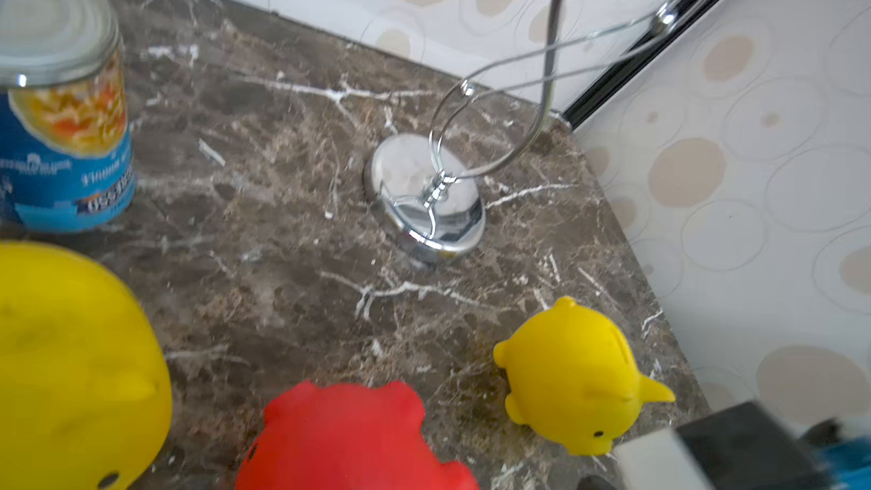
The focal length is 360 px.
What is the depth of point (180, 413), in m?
0.220
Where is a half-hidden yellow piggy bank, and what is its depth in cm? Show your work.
Location: (582, 389)
Edge pixels: (521, 423), (625, 340)
Span in the image = √((625 − 521)² + (423 − 340)²) = 133 px
Actual span ≈ 10.8 cm
Distance = focal length × actual span ÷ span in the image = 360 × 10.8 ÷ 133 = 29.2 cm
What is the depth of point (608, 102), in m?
0.699
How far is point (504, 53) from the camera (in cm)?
58.8
